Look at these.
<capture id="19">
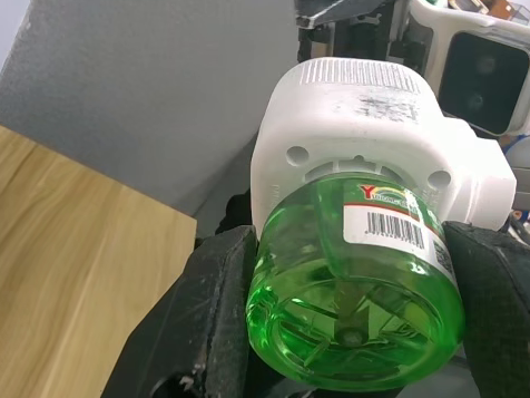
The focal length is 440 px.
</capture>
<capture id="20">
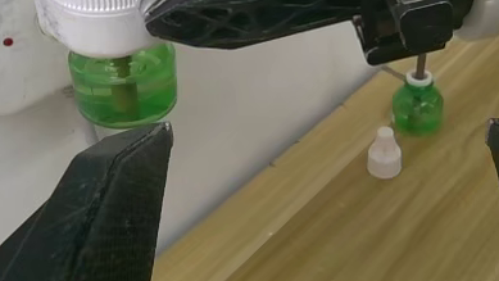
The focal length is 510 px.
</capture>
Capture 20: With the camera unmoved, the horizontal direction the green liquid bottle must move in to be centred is right.
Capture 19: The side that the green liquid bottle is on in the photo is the right.
